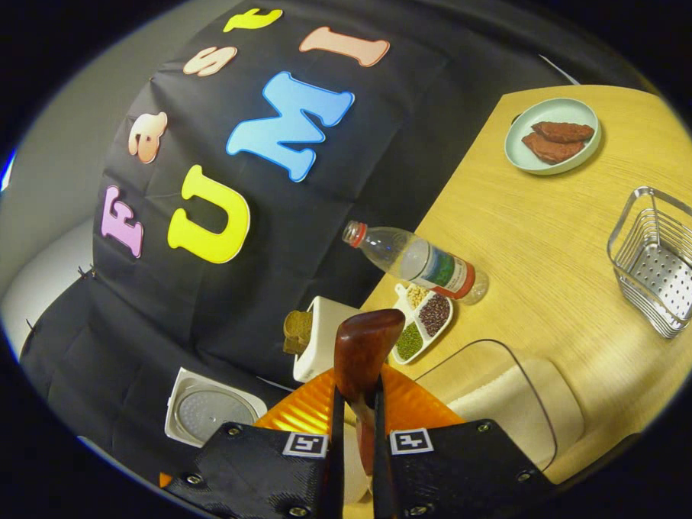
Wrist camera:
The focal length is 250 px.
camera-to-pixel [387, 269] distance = 32.4 cm
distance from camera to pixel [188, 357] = 90.2 cm
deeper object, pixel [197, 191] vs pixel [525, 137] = pixel [197, 191]
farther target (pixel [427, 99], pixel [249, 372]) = pixel [249, 372]
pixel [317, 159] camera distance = 72.2 cm
